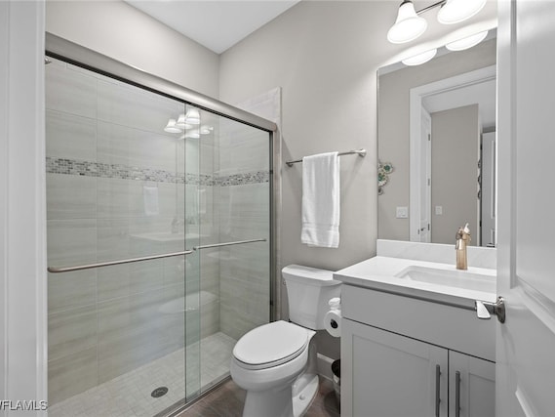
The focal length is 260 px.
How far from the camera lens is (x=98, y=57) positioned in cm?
122

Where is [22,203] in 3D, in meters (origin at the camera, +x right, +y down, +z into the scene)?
(-0.50, -0.01, 0.55)

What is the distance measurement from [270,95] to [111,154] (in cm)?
123

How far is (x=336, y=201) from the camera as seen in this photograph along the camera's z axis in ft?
5.39

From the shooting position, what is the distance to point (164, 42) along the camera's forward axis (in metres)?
2.17

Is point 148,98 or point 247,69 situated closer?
point 148,98

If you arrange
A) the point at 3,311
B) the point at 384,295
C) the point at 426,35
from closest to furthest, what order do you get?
1. the point at 3,311
2. the point at 384,295
3. the point at 426,35

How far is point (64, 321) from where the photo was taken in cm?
148

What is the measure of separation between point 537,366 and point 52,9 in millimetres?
2520

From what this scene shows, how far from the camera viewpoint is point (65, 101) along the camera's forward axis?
4.32ft

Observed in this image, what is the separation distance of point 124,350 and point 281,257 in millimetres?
1119

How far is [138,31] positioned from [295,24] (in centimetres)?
116

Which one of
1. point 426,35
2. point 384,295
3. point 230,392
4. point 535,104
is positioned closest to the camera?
point 535,104

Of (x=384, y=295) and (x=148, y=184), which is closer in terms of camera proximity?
(x=384, y=295)

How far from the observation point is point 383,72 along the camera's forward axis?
1498 millimetres

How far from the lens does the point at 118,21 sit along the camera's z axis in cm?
192

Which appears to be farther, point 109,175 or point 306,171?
point 306,171

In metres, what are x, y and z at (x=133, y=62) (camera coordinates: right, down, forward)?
(-1.06, -1.07, 2.01)

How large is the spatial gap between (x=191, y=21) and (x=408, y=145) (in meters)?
1.92

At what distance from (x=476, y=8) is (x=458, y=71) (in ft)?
0.82

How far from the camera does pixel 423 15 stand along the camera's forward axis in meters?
1.36

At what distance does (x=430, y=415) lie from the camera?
885 millimetres

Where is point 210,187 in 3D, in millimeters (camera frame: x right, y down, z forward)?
(-435, -141, 1762)
